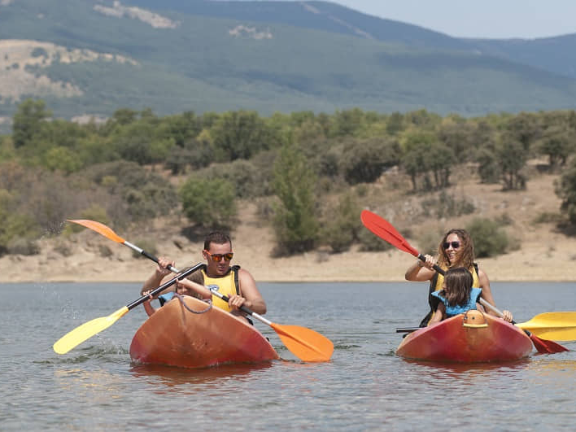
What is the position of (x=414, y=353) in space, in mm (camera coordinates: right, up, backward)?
(1750, -1901, -14740)

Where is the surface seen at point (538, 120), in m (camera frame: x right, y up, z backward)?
(17.72, 6.74, -75.46)

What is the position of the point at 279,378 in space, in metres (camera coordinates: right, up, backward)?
(-0.11, -2.01, -13.17)

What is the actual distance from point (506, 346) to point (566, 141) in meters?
50.4

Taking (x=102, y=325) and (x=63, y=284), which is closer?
(x=102, y=325)

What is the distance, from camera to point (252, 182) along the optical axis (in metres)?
67.3

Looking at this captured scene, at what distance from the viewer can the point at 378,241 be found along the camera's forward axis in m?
49.7

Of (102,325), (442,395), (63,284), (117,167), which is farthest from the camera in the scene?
(117,167)

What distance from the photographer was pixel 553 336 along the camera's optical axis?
1641cm

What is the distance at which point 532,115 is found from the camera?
262ft

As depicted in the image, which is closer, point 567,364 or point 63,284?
point 567,364

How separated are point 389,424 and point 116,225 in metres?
49.5

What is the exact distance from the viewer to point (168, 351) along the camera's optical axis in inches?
531

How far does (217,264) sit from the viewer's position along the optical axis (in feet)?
43.3

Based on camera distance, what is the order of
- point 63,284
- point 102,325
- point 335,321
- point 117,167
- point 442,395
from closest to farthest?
point 442,395 → point 102,325 → point 335,321 → point 63,284 → point 117,167

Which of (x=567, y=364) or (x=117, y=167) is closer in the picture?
(x=567, y=364)

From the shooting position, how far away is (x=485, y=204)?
181 feet

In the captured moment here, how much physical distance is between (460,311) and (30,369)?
588 centimetres

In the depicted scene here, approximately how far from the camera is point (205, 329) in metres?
13.1

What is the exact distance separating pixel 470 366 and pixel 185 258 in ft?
127

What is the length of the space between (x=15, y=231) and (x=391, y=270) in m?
21.0

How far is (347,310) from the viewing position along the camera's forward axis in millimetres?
27772

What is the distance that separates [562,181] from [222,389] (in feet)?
137
